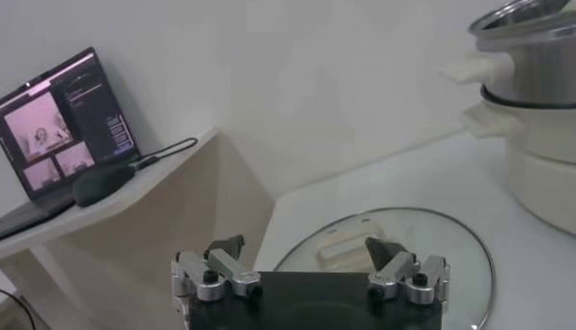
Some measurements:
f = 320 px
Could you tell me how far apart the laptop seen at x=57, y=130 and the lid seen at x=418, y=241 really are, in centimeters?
78.1cm
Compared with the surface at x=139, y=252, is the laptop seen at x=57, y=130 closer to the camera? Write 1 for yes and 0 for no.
1
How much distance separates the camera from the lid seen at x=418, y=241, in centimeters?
40.1cm
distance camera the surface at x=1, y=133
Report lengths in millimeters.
759mm
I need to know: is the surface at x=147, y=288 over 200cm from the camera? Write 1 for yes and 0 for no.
0
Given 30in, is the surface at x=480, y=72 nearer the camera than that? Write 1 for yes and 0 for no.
1
